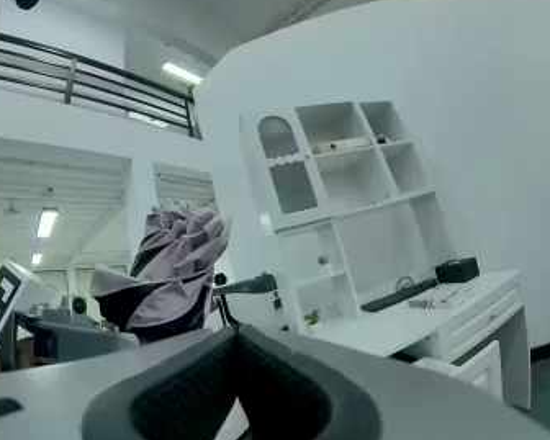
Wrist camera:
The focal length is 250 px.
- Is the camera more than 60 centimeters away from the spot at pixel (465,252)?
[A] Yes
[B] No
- A
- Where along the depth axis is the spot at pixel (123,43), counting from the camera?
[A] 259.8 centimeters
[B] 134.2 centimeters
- A
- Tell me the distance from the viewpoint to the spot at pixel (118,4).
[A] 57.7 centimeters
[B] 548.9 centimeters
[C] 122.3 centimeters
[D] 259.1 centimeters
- D
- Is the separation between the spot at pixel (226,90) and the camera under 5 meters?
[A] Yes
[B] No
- A
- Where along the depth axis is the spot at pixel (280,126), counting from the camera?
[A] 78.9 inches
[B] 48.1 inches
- B
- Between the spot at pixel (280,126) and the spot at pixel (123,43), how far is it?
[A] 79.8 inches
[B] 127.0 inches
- B
